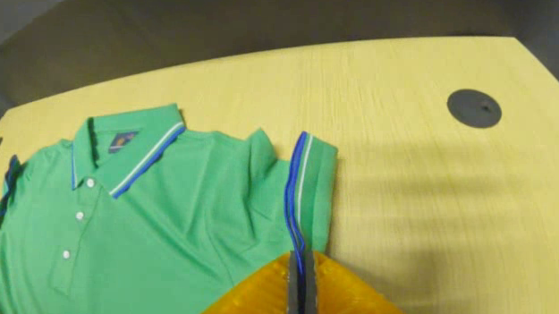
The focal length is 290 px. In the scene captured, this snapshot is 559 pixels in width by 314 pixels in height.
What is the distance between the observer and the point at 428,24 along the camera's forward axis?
0.280 meters

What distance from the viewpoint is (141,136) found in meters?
0.282

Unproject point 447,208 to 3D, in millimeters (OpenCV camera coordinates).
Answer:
(113, 43, 169)

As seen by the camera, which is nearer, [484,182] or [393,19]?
[484,182]

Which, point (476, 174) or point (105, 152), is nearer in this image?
point (476, 174)

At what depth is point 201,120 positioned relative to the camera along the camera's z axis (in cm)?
29.0

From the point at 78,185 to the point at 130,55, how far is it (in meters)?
0.229

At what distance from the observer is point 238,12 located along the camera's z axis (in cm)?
28.8

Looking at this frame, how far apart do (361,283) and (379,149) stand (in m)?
0.134

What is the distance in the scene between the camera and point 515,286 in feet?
0.378

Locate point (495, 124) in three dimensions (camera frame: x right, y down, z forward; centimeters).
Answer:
(19.0, -2.8, 19.9)

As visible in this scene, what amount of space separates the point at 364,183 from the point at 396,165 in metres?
0.030

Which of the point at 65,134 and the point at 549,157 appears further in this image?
the point at 65,134

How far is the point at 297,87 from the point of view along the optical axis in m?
0.291

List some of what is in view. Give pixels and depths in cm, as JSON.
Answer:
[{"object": "pale wooden table", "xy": [492, 222], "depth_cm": 15.1}, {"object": "green polo shirt", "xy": [133, 231], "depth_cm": 20.5}]

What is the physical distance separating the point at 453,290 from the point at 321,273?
0.091 metres

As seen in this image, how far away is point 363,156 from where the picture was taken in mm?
216

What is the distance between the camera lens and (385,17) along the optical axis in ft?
0.921
